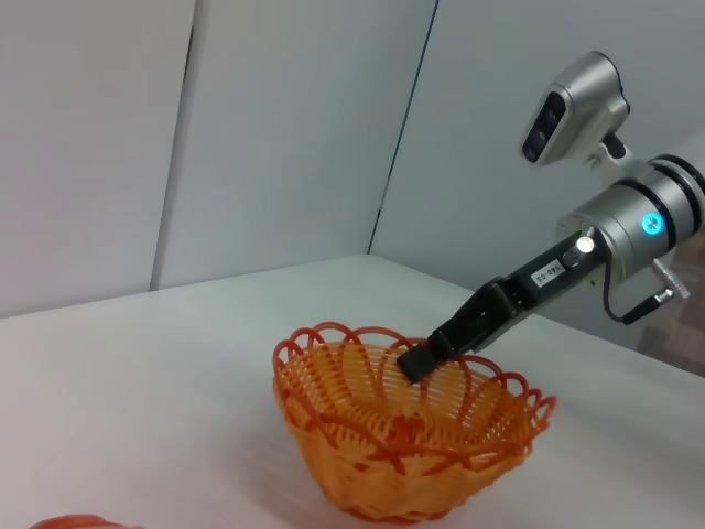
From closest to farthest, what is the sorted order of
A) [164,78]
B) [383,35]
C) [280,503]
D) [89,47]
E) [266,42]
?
1. [280,503]
2. [89,47]
3. [164,78]
4. [266,42]
5. [383,35]

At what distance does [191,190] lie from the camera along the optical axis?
0.564 metres

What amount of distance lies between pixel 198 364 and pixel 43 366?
98 millimetres

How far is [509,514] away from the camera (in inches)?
14.73

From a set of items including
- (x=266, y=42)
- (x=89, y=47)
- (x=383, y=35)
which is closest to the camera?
(x=89, y=47)

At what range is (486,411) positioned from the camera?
387 mm

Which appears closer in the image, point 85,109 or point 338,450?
point 338,450

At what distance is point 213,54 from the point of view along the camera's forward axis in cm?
53.0

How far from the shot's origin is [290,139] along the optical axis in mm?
659

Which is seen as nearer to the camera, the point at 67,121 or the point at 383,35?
the point at 67,121

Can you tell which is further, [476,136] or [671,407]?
[476,136]

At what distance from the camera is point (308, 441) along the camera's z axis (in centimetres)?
30.7

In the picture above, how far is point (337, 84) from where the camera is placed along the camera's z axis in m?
0.699

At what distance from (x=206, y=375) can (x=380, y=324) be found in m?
0.228

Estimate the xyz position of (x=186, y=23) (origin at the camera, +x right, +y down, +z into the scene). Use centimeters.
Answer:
(-11.6, -18.0, 49.8)

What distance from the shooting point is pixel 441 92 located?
851 mm

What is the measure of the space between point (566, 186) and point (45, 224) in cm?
58.4

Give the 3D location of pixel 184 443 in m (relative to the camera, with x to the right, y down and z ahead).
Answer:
(-0.086, 0.095, 0.364)

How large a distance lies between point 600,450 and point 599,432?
3.3cm

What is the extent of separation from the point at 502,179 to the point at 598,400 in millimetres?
338

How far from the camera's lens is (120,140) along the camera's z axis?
48.3 cm

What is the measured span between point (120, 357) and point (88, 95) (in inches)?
6.88

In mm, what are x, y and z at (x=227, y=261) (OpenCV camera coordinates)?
(-113, -6, 644)
